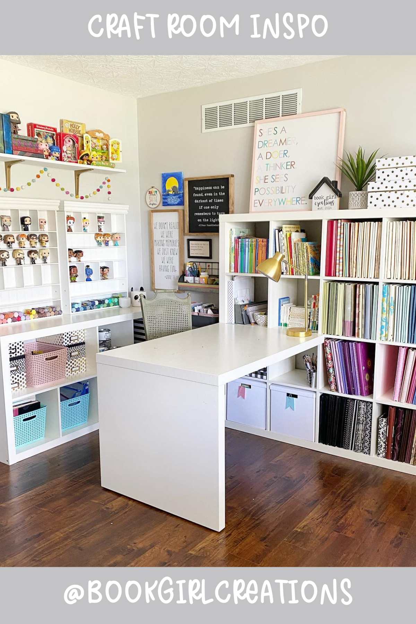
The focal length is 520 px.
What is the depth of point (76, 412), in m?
3.754
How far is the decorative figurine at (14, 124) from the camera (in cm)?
354.9
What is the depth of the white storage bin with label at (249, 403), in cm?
378.3
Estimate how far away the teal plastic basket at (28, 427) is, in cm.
343.6
